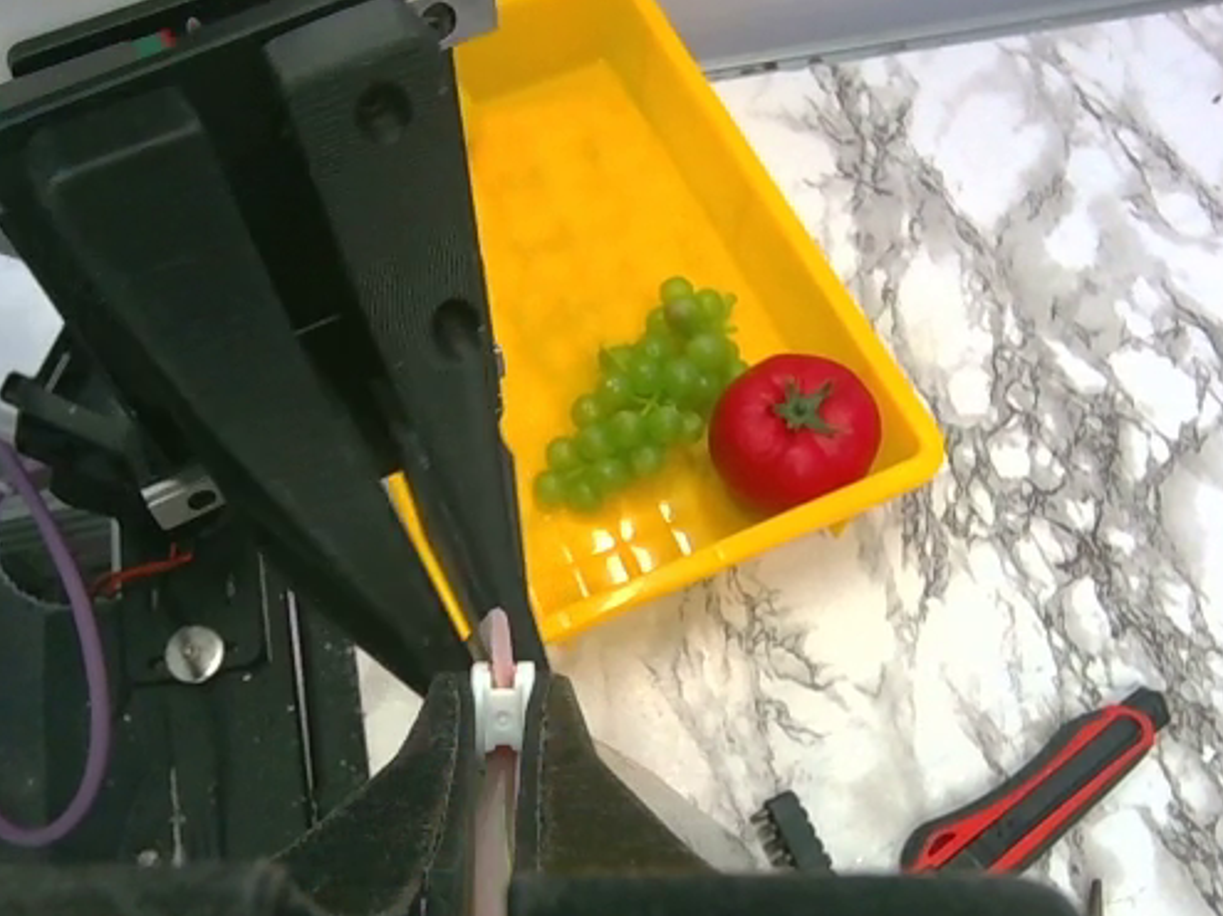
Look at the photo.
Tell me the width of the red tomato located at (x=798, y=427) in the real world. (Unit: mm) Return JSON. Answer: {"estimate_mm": 80}
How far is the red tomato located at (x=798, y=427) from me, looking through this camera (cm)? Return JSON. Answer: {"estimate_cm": 45.4}
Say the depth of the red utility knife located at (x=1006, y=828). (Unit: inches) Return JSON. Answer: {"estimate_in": 17.2}
